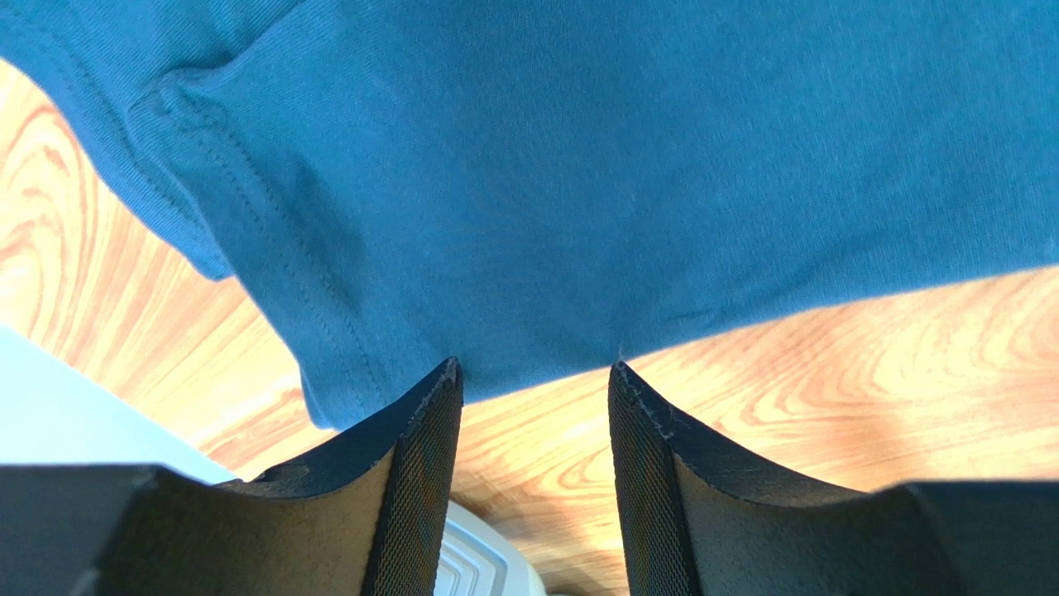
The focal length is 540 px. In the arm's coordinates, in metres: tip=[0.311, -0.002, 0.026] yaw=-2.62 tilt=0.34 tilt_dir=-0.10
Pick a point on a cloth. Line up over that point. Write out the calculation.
Cloth: at (531, 187)
Going straight down, the gripper lands at: (546, 343)
Gap right in the picture ≈ -0.005 m
Gap up in the picture ≈ 0.048 m
Picture right, in the arm's axes = (cos(yaw), sin(yaw)) = (cos(-2.62), sin(-2.62)) = (-0.867, -0.498)
Picture up, in the arm's axes = (-sin(yaw), cos(yaw)) = (0.498, -0.867)
Move = gap right × picture right + gap up × picture up = -0.005 × (-0.867, -0.498) + 0.048 × (0.498, -0.867) = (0.028, -0.039) m
Target = tip + move = (0.311, -0.002) + (0.028, -0.039) = (0.339, -0.041) m
Distance to move = √(0.028² + (-0.039)²) = 0.048 m
Already lined up (within 0.02 m)? 0.048 ≥ 0.02, so no
